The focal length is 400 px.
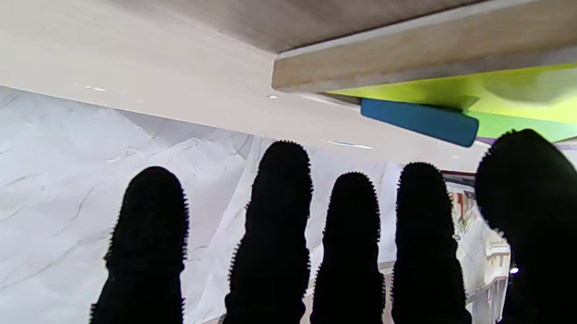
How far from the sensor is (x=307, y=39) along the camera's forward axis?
0.107m

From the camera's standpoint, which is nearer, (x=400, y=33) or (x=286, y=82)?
(x=400, y=33)

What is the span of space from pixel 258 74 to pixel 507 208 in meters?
0.127

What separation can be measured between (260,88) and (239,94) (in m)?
0.031

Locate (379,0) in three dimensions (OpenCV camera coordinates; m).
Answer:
(0.019, -0.034, 0.080)

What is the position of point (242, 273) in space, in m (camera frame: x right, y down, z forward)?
(-0.011, 0.027, 0.099)

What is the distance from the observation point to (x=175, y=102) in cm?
30.1

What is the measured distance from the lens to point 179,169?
1.721 feet

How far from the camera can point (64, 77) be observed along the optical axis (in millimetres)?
246

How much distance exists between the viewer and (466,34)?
0.067 meters

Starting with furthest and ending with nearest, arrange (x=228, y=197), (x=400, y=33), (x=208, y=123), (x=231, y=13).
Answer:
1. (x=228, y=197)
2. (x=208, y=123)
3. (x=231, y=13)
4. (x=400, y=33)

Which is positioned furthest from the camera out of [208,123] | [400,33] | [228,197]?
[228,197]

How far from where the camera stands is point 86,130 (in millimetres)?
432

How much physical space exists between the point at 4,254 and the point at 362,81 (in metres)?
0.419

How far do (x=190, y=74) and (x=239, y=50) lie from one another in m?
0.059

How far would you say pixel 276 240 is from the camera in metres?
0.100

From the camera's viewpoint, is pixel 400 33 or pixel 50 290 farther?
pixel 50 290

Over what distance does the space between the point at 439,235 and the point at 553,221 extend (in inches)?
2.24

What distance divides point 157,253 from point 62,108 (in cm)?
37.4

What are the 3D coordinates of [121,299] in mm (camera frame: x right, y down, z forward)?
(-36, 30, 93)

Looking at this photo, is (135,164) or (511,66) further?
(135,164)

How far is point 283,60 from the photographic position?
0.122 metres

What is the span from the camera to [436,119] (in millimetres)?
103
